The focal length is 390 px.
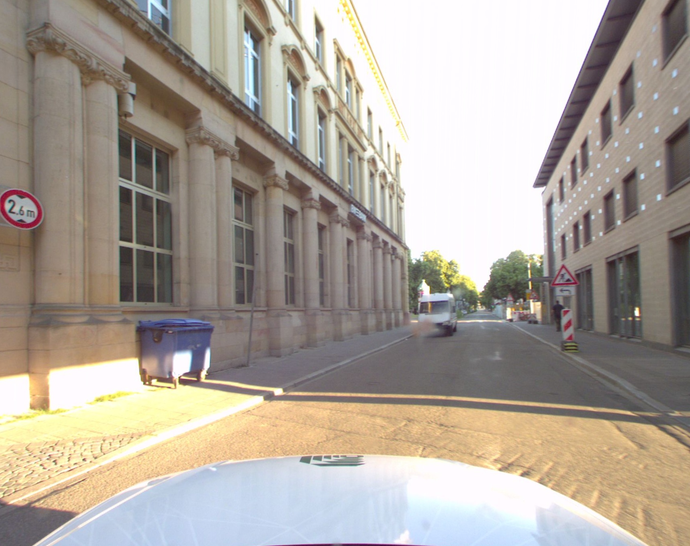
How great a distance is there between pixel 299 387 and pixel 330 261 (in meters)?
11.0

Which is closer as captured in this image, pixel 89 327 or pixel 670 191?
pixel 89 327

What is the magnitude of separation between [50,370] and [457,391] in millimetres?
6818

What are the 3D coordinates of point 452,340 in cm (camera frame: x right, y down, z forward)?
(507, 323, 1875)

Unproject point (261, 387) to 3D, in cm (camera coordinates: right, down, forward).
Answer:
(-175, 234, 784)

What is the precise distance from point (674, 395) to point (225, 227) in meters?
9.96

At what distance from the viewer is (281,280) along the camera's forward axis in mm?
13190

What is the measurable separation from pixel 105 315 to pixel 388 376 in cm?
599

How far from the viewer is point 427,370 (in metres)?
9.75

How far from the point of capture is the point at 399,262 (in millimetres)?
32663

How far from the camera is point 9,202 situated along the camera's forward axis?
5632mm

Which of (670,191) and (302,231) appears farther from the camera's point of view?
(302,231)

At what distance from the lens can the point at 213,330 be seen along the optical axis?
27.9 feet

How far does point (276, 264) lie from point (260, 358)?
3.14m

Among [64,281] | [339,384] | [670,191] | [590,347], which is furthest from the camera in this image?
[590,347]

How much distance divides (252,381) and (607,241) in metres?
16.3

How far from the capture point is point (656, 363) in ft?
31.4

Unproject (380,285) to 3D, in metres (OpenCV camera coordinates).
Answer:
(2.24, 0.91, 26.32)

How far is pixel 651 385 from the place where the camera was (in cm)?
730

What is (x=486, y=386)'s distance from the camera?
7612mm

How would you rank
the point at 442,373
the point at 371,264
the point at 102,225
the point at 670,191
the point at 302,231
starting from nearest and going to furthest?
the point at 102,225 → the point at 442,373 → the point at 670,191 → the point at 302,231 → the point at 371,264

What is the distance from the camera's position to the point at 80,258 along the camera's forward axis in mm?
6395

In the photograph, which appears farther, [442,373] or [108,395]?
[442,373]
